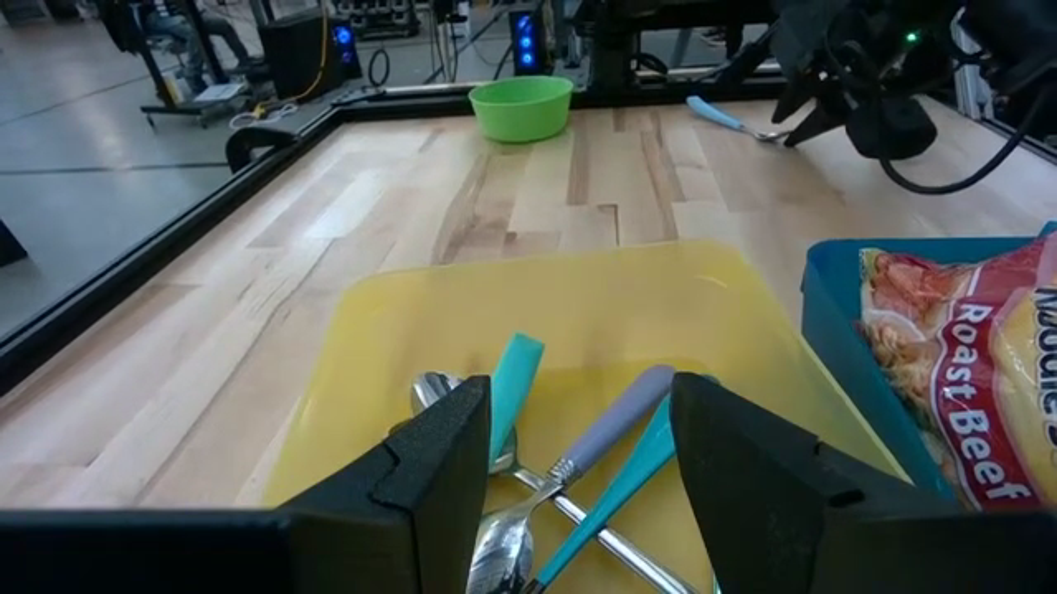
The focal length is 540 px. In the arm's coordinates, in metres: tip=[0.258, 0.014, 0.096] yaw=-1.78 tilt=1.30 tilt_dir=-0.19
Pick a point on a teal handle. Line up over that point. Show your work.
Teal handle: pixel (519, 363)
Where the gripper would land: below the image
Gap right in the image: about -0.023 m
Gap up in the image: about 0.102 m
Image right, in the arm's axes = (cos(yaw), sin(yaw)) = (cos(-1.78), sin(-1.78)) = (-0.208, -0.978)
Image up, in the arm's axes = (-sin(yaw), cos(yaw)) = (0.978, -0.208)
Move = gap right * image right + gap up * image up = -0.023 * (-0.208, -0.978) + 0.102 * (0.978, -0.208) = (0.105, 0.001) m
New position = tip + move = (0.258, 0.014) + (0.105, 0.001) = (0.363, 0.015) m
Distance to move = sqrt(0.105^2 + 0.001^2) = 0.105 m
Lined up before moving (within 0.02 m)? 0.105 >= 0.02, so no
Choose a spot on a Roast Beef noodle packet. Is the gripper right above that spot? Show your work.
Roast Beef noodle packet: pixel (960, 320)
Where the gripper would land: below the image
Gap right in the image: about 0.130 m
Gap up in the image: about 0.062 m
Image right, in the arm's axes = (cos(yaw), sin(yaw)) = (cos(-1.78), sin(-1.78)) = (-0.208, -0.978)
Image up, in the arm's axes = (-sin(yaw), cos(yaw)) = (0.978, -0.208)
Move = gap right * image right + gap up * image up = 0.130 * (-0.208, -0.978) + 0.062 * (0.978, -0.208) = (0.034, -0.140) m
New position = tip + move = (0.258, 0.014) + (0.034, -0.140) = (0.292, -0.126) m
Distance to move = sqrt(0.034^2 + (-0.140)^2) = 0.144 m
Lined up (within 0.02 m)? 0.144 >= 0.02, so no
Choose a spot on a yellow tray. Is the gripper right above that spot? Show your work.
Yellow tray: pixel (633, 307)
Where the gripper would land: below the image
Gap right in the image: about 0.033 m
Gap up in the image: about 0.137 m
Image right, in the arm's axes = (cos(yaw), sin(yaw)) = (cos(-1.78), sin(-1.78)) = (-0.208, -0.978)
Image up, in the arm's axes = (-sin(yaw), cos(yaw)) = (0.978, -0.208)
Move = gap right * image right + gap up * image up = 0.033 * (-0.208, -0.978) + 0.137 * (0.978, -0.208) = (0.127, -0.061) m
New position = tip + move = (0.258, 0.014) + (0.127, -0.061) = (0.385, -0.047) m
Distance to move = sqrt(0.127^2 + (-0.061)^2) = 0.141 m
Lined up (within 0.02 m)? 0.141 >= 0.02, so no
